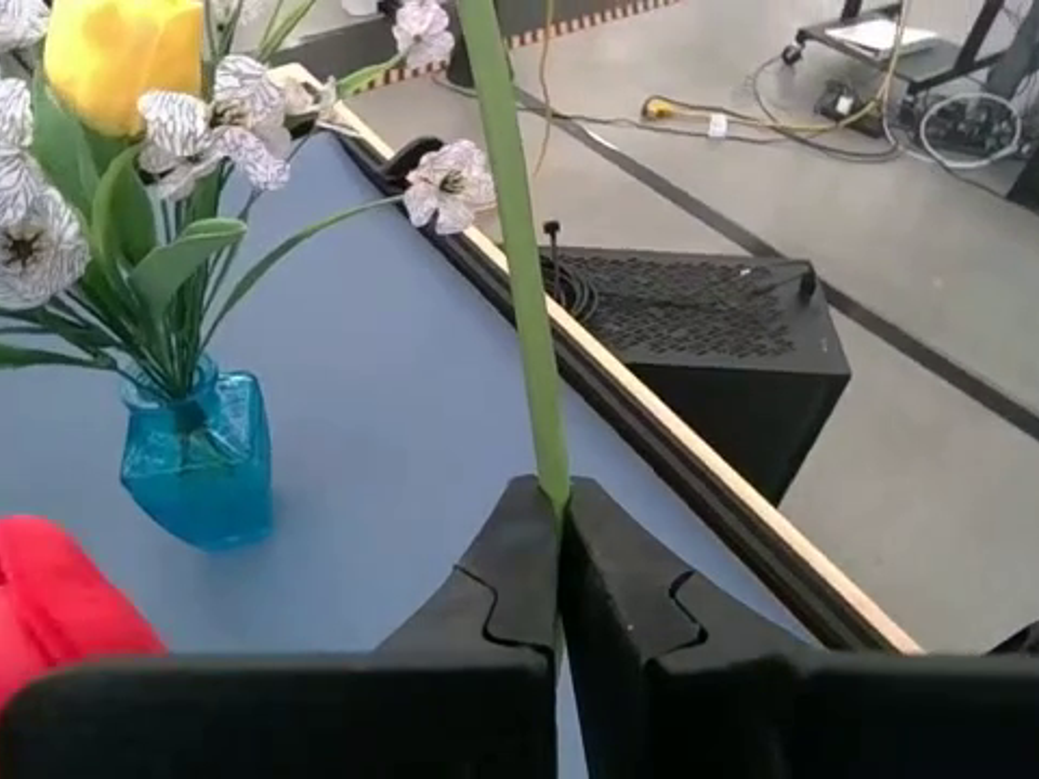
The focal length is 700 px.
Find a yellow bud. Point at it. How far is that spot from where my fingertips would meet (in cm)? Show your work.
Where the fingertips would meet: at (560, 511), depth ≈ 10.9 cm
Yellow bud: at (122, 53), depth ≈ 16.1 cm
Forward = object depth - fingertip depth = 16.1 - 10.9 = 5.2 cm
Right of the fingertips ≈ -9.7 cm
Down from the fingertips ≈ -9.8 cm
Straight-line distance = √(forward² + right² + down²) = √(5.2² + (-9.7)² + (-9.8)²) = 14.7 cm
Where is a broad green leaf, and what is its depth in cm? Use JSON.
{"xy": [208, 236], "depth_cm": 22.5}
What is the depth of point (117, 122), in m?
0.172
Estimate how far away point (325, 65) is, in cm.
284.2
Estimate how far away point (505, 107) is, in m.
0.090
